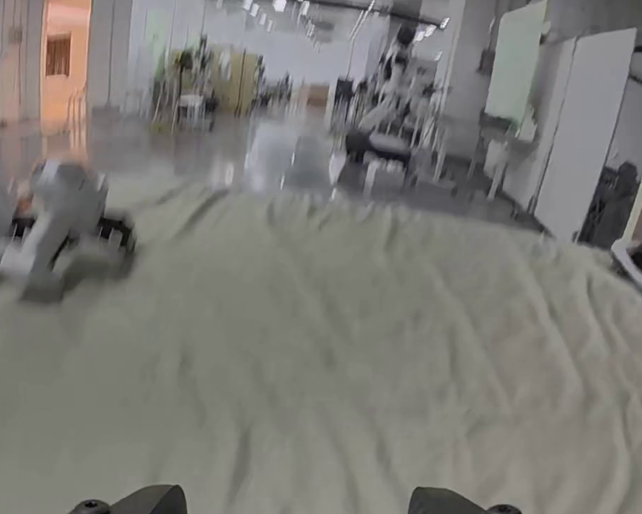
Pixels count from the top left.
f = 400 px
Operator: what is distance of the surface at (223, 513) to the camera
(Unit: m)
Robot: 0.25
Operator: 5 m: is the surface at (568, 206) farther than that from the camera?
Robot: no
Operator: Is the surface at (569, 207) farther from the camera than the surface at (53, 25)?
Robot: no
